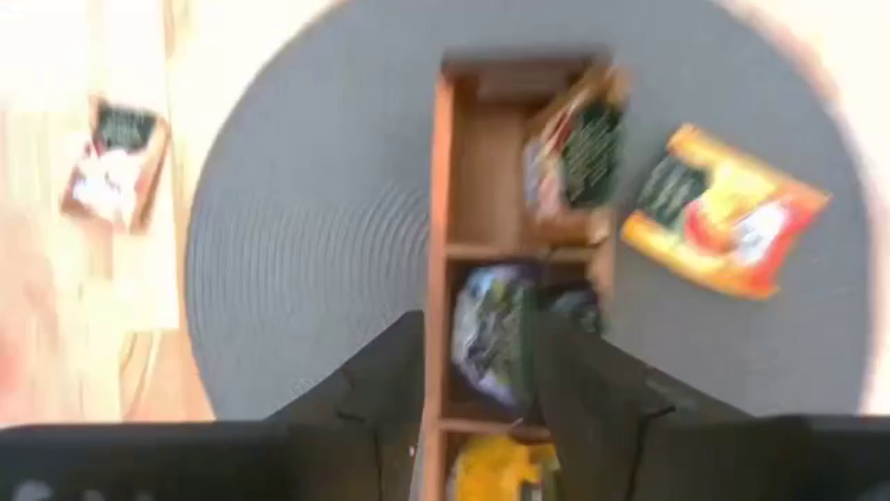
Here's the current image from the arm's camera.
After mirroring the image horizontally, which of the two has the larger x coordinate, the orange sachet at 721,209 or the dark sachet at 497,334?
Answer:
the dark sachet
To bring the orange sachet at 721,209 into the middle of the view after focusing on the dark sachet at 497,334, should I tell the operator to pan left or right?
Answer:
right
